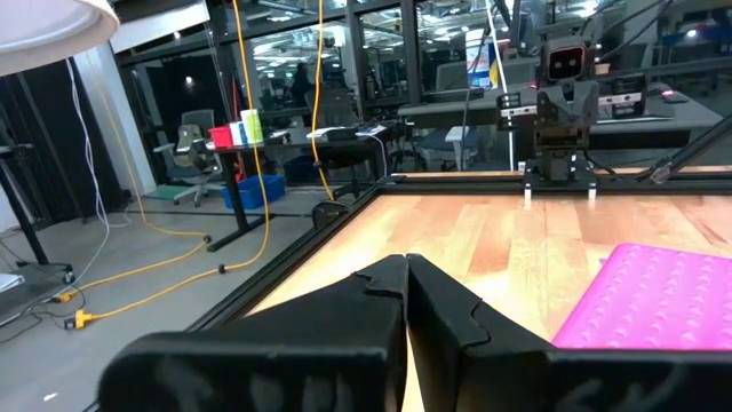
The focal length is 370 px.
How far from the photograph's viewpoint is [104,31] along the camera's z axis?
6.68 inches

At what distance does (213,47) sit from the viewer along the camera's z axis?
12.719 ft

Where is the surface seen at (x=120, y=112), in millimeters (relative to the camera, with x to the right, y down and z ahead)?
(-3104, -1214, 4580)

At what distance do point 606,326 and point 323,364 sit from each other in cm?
29.0

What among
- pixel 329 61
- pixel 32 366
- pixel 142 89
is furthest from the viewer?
pixel 142 89

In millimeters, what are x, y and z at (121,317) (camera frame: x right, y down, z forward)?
(-1516, 660, 2248)

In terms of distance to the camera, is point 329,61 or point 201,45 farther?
point 201,45

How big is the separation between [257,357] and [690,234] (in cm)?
63.7

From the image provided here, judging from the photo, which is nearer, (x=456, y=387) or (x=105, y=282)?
(x=456, y=387)

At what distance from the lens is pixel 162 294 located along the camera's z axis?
8.040 ft

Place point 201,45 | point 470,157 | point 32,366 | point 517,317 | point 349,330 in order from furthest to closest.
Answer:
point 201,45 > point 470,157 > point 32,366 > point 517,317 > point 349,330

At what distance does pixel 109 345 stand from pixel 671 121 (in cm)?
258.0

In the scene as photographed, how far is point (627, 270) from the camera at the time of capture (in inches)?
12.51

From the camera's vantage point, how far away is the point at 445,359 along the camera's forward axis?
0.232ft

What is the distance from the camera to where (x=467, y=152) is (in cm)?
259.3

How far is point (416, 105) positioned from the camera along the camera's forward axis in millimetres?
1209

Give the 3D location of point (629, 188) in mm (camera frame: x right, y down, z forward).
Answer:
(459, -38, 646)

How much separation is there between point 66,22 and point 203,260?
9.877 ft

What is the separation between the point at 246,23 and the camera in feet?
13.239

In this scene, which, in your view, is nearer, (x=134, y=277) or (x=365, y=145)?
(x=365, y=145)

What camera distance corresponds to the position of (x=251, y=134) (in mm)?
2618

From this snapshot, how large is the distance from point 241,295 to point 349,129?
1899mm

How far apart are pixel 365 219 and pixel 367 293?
63.8cm
